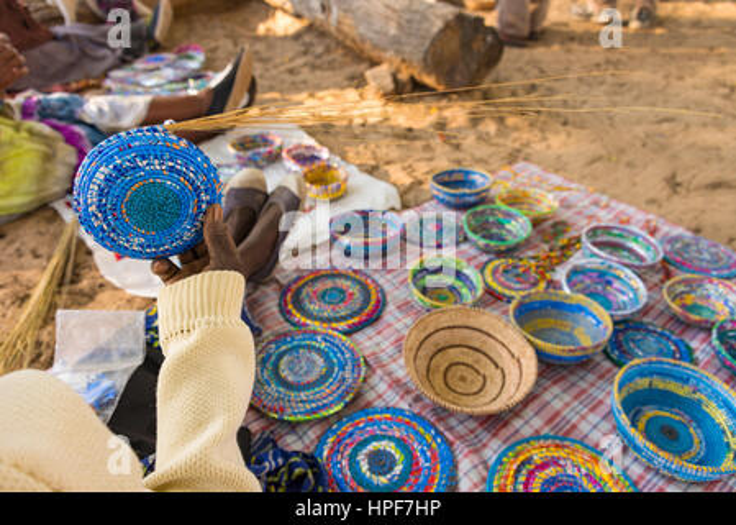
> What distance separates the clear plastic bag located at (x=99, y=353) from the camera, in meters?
about 0.687 meters
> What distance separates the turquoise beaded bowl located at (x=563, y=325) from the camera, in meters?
about 0.753 meters
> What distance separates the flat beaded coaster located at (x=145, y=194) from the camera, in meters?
about 0.507 meters
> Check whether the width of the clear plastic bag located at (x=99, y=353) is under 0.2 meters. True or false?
true
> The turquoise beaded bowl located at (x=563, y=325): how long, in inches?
about 5.8 inches
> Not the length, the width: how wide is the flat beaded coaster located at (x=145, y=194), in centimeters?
about 14.5 centimeters
